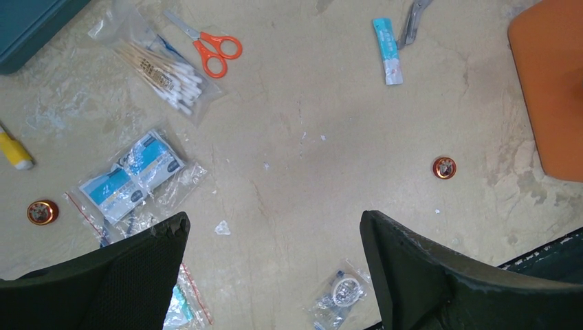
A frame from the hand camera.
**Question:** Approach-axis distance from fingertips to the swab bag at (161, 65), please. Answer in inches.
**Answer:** 8.1

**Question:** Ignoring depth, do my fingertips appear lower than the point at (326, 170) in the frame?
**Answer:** Yep

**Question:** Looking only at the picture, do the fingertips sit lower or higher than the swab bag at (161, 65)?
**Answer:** Lower

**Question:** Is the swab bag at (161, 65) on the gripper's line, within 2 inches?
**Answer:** Nope

